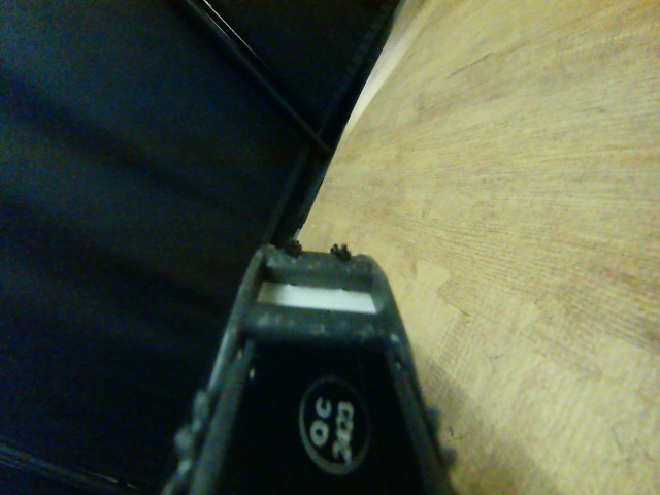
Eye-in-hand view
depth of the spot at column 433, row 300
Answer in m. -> 0.213
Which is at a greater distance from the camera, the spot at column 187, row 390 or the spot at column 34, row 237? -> spot at column 187, row 390
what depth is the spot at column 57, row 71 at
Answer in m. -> 0.470
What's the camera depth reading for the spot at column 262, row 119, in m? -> 0.600
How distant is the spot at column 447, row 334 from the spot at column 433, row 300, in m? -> 0.029
